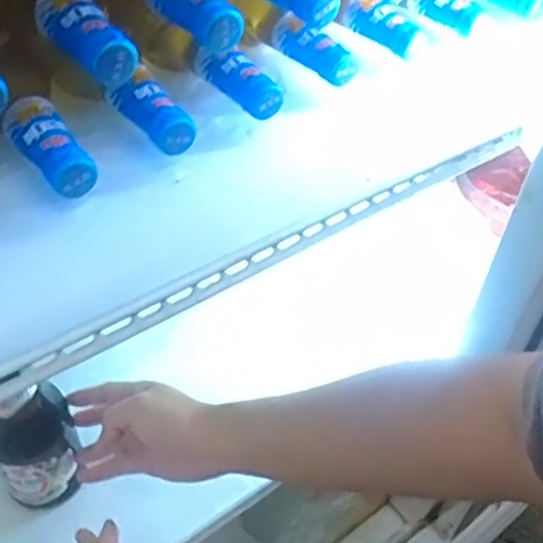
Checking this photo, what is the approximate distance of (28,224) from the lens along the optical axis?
41.0cm

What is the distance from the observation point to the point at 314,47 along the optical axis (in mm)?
485

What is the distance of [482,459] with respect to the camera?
0.38 m

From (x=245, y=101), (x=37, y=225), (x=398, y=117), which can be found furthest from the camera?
(x=398, y=117)

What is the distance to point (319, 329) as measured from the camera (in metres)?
0.99

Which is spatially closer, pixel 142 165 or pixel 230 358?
pixel 142 165

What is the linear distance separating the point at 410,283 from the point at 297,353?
0.20 metres

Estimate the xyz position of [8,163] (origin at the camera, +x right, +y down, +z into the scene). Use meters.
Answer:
(-0.181, -0.074, 0.450)

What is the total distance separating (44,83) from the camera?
449 millimetres

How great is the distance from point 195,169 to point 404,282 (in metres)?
0.56

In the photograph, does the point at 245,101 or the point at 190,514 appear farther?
the point at 190,514

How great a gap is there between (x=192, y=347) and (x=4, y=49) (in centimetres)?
59.3

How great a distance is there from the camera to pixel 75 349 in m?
0.35

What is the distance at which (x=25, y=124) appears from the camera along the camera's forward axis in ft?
1.32

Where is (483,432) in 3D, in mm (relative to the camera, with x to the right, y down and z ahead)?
(124, 94, 384)

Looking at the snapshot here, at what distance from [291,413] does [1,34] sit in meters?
0.32

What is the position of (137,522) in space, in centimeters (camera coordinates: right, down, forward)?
(-13.0, 24.4, 64.2)

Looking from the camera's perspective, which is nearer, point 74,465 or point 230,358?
point 74,465

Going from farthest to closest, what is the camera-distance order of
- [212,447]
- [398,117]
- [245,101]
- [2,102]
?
[398,117] > [212,447] > [245,101] > [2,102]

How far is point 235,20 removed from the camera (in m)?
0.39

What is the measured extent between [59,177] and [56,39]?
0.08 metres

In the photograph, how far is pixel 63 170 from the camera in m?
0.38

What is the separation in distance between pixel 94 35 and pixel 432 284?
68.6cm
